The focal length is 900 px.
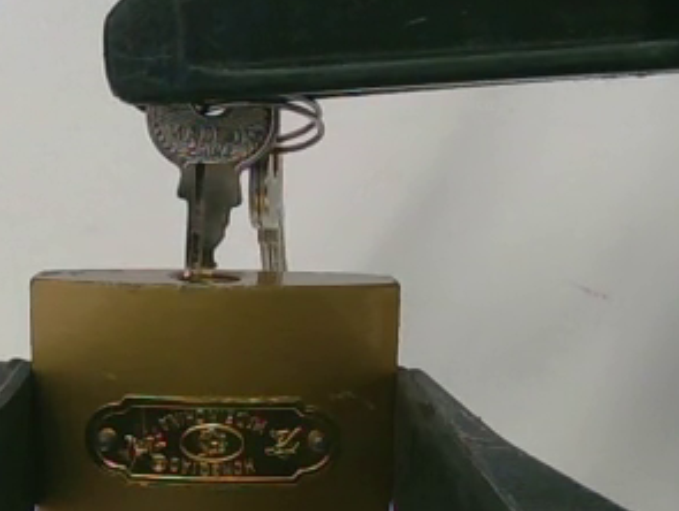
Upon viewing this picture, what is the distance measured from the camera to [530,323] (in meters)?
0.372

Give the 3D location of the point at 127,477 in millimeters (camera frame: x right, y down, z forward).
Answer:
(-33, 34, 135)

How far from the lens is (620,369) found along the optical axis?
0.350 m

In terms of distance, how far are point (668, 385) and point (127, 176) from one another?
0.921ft

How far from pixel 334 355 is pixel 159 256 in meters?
0.298

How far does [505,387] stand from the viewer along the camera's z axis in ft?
1.149

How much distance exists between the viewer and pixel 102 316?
0.135 metres

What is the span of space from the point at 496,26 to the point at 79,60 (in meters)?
0.491

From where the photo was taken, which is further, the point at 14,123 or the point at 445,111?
the point at 14,123

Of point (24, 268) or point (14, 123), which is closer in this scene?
point (24, 268)

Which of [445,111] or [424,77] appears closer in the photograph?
[424,77]

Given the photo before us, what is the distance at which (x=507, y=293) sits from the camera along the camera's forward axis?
384 millimetres

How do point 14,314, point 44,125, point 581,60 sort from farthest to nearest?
point 44,125, point 14,314, point 581,60

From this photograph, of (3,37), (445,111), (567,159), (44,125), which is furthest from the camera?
(3,37)

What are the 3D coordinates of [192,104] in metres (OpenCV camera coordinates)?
(-0.021, -0.021, 0.124)

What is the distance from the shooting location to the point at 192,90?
0.122 meters

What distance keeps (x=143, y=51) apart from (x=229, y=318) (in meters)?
0.041

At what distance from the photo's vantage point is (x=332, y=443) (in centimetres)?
13.9

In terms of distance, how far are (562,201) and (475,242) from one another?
1.85 inches

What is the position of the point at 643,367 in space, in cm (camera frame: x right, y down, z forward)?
(11.3, 4.2, 35.0)

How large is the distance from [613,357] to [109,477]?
10.25 inches

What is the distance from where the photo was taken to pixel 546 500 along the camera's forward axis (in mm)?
91

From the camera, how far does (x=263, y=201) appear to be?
0.142 m
